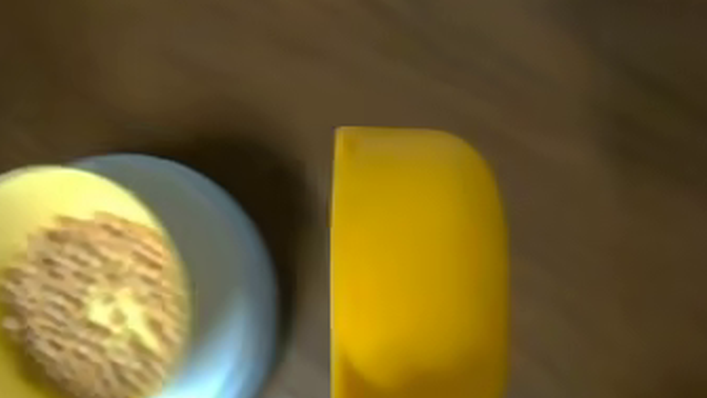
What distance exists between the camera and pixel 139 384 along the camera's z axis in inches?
11.73

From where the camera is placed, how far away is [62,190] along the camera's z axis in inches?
11.67

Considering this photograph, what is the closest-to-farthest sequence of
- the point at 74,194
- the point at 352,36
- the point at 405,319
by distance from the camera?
the point at 405,319 → the point at 74,194 → the point at 352,36

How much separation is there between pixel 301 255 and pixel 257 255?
0.026 meters

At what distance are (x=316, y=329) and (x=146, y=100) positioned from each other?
0.153 meters

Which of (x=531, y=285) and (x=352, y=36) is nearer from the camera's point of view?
(x=531, y=285)

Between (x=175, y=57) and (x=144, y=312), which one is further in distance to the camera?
(x=175, y=57)

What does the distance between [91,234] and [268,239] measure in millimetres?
86

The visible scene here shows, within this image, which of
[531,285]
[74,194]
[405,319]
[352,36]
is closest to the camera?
[405,319]

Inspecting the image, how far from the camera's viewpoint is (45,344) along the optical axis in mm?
307

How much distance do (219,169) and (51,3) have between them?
0.140m

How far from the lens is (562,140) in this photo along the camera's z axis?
339 millimetres

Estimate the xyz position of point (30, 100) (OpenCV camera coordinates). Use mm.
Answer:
(-180, -54, 377)

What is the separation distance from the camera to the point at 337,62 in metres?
0.359

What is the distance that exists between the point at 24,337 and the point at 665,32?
1.106ft

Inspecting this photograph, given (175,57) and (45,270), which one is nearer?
(45,270)

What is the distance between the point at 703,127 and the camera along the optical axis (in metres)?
0.332

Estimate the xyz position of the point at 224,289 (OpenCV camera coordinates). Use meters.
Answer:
(-0.059, 0.042, 0.307)

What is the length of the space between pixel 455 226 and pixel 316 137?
24.1 centimetres

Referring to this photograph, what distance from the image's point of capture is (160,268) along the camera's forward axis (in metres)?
0.303

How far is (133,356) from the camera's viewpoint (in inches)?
11.82

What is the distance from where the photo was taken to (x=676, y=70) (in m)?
0.337

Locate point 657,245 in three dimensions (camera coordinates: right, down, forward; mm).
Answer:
(142, 22, 325)
